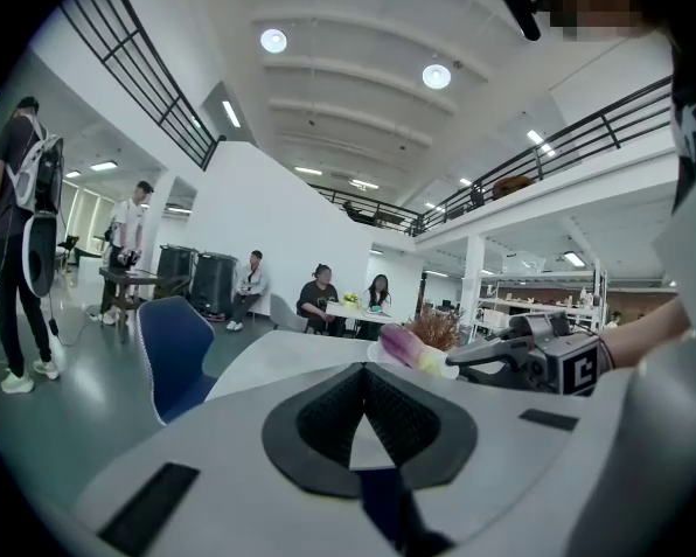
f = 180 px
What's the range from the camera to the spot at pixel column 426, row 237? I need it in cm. 462.9
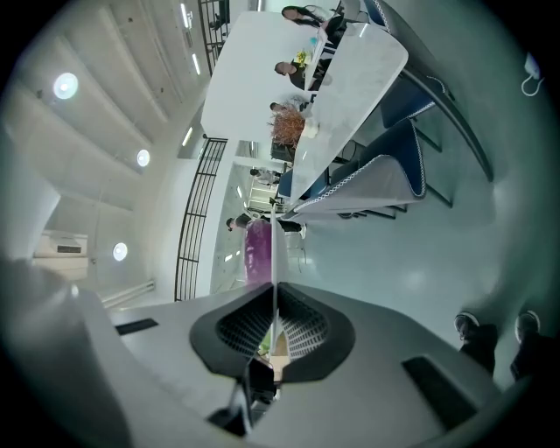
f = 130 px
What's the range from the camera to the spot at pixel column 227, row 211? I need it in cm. 489.4
